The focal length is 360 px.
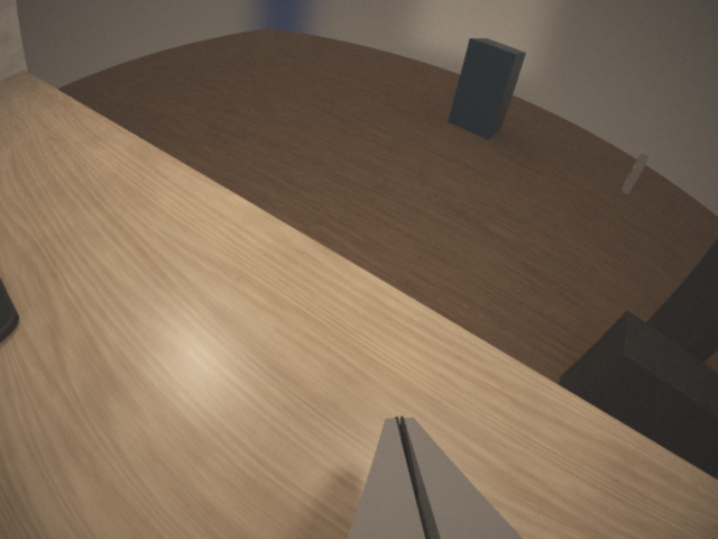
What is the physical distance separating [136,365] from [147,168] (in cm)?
19.7

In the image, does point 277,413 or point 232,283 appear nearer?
point 277,413

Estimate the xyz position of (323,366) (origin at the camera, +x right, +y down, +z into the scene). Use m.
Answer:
(-0.017, 0.048, 0.171)

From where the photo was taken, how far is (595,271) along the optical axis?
5.051 feet

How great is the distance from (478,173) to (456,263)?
85.7 cm

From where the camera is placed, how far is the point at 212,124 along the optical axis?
6.813 ft

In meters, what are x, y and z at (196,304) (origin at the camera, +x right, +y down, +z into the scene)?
(-0.091, 0.020, 0.185)

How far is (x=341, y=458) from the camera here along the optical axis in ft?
0.461

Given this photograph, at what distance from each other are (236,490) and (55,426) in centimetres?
10.0

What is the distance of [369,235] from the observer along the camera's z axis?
4.864ft

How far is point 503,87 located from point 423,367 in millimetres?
2527

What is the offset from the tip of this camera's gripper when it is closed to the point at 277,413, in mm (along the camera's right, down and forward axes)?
(-50, 14, 41)

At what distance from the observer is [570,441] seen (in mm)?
152

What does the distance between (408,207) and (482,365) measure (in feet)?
5.010

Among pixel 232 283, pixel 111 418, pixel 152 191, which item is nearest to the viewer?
pixel 111 418

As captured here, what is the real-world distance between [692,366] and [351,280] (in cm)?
112.8

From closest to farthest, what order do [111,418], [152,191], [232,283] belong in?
[111,418] < [232,283] < [152,191]

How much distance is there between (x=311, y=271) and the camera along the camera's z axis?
0.214 meters

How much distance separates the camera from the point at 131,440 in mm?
128

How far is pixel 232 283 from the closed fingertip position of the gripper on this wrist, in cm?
13.2

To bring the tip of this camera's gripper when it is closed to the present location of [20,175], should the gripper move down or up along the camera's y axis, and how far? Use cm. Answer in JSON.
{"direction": "up", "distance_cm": 15.3}

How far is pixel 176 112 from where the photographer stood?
7.170 feet

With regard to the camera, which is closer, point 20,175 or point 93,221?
point 93,221

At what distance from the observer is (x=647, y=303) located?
1.432 m

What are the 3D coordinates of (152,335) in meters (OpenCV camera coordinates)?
(-0.111, 0.035, 0.167)

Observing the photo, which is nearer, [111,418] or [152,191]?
[111,418]
